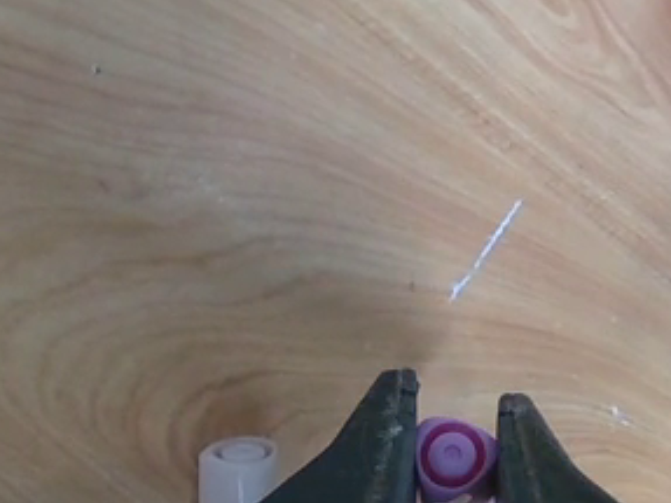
The image puts the spot at (x=139, y=211) at a depth of 13.5 centimetres.
The spot at (x=623, y=97) is farther from the camera than the spot at (x=113, y=73) by 4.1 centimetres.
In the comparison between the spot at (x=354, y=345) and the spot at (x=513, y=441), the closer to the camera is the spot at (x=513, y=441).
Along the camera's viewing axis, the spot at (x=513, y=345) is 17.2 centimetres out.
Relative to the camera, the spot at (x=241, y=225) sits at a depth of 14.2 centimetres.
